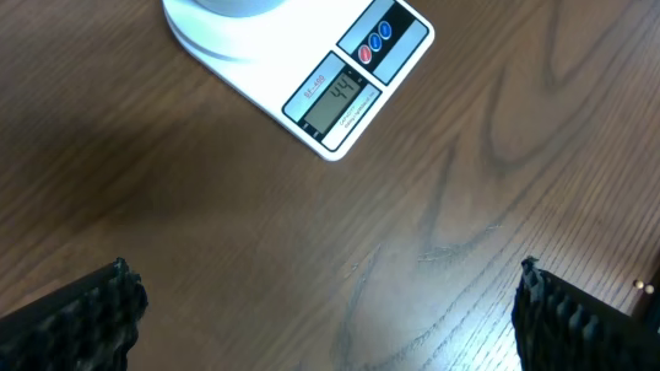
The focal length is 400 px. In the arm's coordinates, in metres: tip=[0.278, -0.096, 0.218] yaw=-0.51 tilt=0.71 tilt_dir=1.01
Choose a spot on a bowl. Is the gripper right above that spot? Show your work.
Bowl: at (248, 4)
Spot straight below the gripper: (316, 264)
Gap right in the image ≈ -0.053 m
Gap up in the image ≈ 0.183 m
Image right, in the arm's axes = (cos(yaw), sin(yaw)) = (cos(-0.51), sin(-0.51)) = (0.873, -0.488)
Image up, in the arm's axes = (-sin(yaw), cos(yaw)) = (0.488, 0.873)
Move = gap right × image right + gap up × image up = -0.053 × (0.873, -0.488) + 0.183 × (0.488, 0.873) = (0.043, 0.186) m
New position = tip + move = (0.278, -0.096) + (0.043, 0.186) = (0.321, 0.090) m
Length of the move = √(0.043² + 0.186²) = 0.191 m
Lined up (within 0.02 m)? 0.191 ≥ 0.02, so no
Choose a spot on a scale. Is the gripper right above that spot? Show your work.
Scale: at (317, 58)
Spot straight below the gripper: (316, 264)
Gap right in the image ≈ -0.003 m
Gap up in the image ≈ 0.165 m
Image right, in the arm's axes = (cos(yaw), sin(yaw)) = (cos(-0.51), sin(-0.51)) = (0.873, -0.488)
Image up, in the arm's axes = (-sin(yaw), cos(yaw)) = (0.488, 0.873)
Move = gap right × image right + gap up × image up = -0.003 × (0.873, -0.488) + 0.165 × (0.488, 0.873) = (0.078, 0.146) m
New position = tip + move = (0.278, -0.096) + (0.078, 0.146) = (0.356, 0.050) m
Length of the move = √(0.078² + 0.146²) = 0.166 m
Lined up (within 0.02 m)? 0.166 ≥ 0.02, so no
